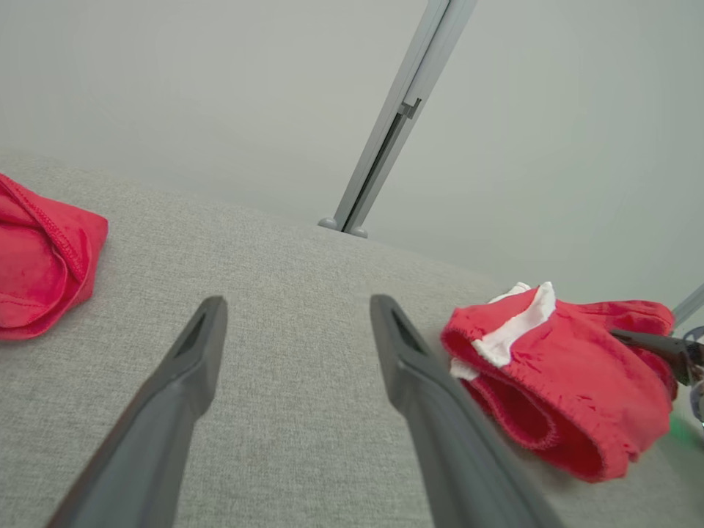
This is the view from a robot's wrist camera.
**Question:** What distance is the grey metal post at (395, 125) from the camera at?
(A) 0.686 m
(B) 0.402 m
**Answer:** (A) 0.686 m

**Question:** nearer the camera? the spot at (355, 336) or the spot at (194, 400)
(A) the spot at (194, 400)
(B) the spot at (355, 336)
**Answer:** (A) the spot at (194, 400)

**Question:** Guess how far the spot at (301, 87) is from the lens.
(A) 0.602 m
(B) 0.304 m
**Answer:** (A) 0.602 m

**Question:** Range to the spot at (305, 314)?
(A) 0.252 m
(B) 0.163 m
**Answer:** (A) 0.252 m

